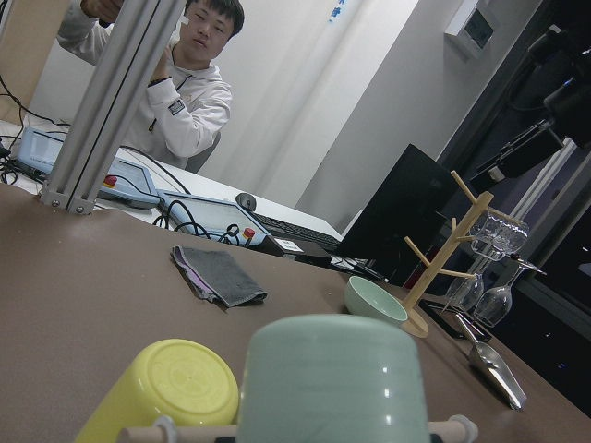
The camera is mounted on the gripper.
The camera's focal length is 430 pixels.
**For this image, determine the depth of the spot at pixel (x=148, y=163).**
About 132.5 centimetres

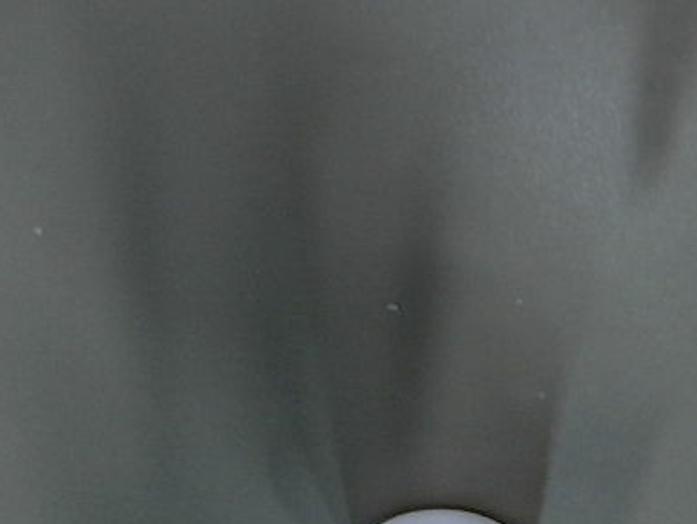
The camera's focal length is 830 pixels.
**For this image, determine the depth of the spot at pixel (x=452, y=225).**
About 20.2 centimetres

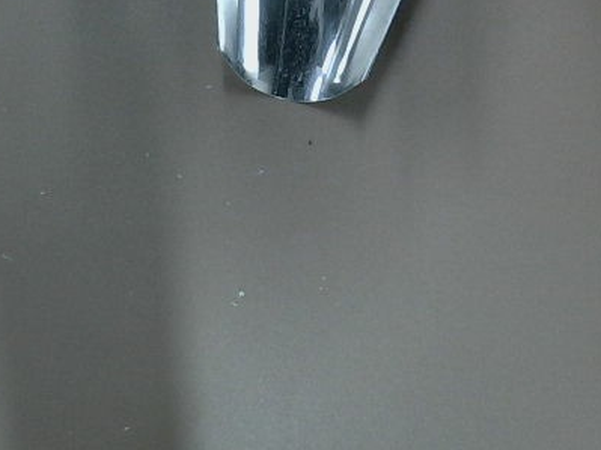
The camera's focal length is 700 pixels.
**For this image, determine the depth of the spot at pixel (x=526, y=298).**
About 34.4 centimetres

